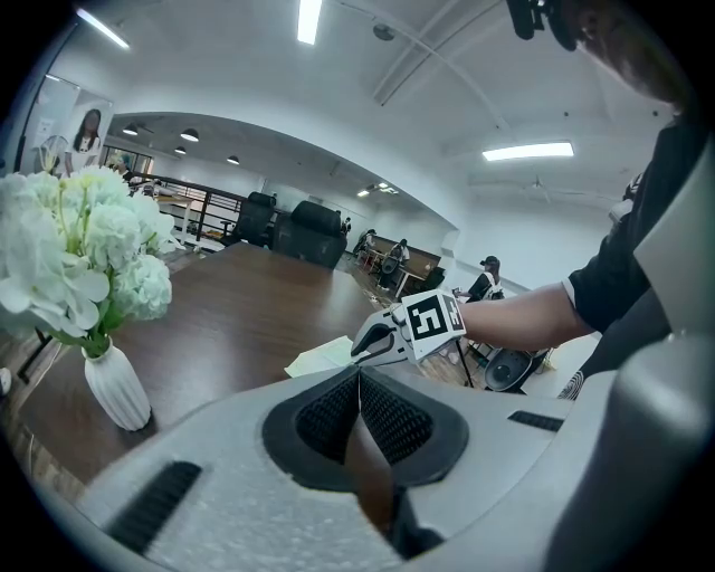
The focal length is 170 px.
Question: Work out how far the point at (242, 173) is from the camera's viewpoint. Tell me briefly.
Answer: I'd estimate 3.97 m.

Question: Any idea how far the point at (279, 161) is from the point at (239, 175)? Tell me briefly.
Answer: Just about 1.47 m.

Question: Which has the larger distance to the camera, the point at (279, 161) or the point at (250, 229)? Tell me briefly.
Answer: The point at (279, 161), by depth.

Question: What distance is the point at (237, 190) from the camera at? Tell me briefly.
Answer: About 4.09 m.

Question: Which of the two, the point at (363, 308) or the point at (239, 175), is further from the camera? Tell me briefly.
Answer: That's the point at (239, 175).

